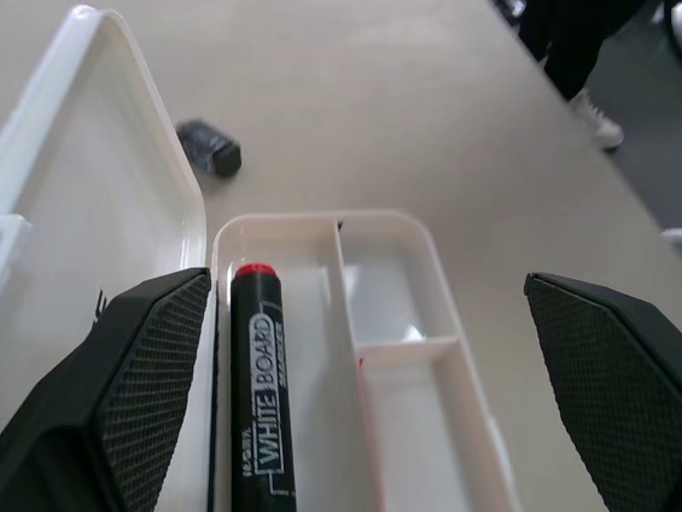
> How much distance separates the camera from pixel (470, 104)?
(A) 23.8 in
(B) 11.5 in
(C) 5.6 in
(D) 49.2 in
B
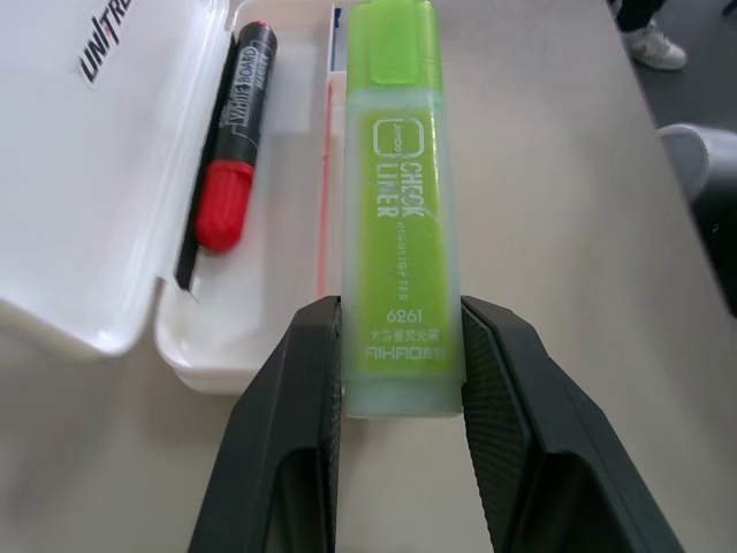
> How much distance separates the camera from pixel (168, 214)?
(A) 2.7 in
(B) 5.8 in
B
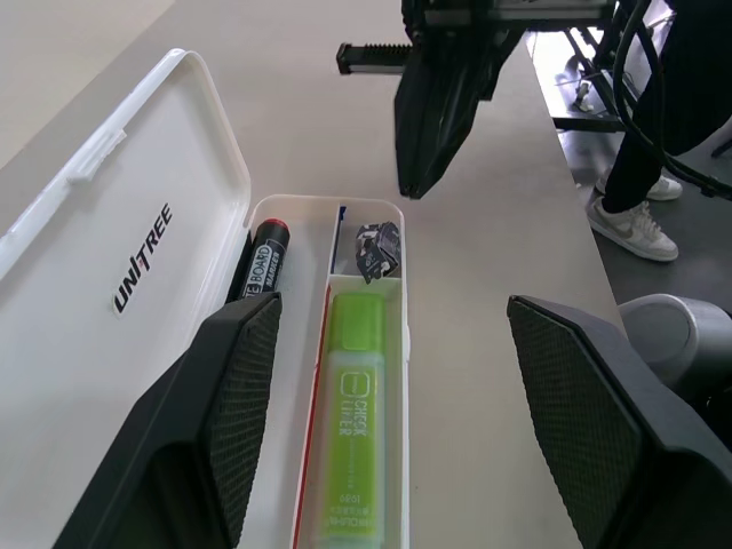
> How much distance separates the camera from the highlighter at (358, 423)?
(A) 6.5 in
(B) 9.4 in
A
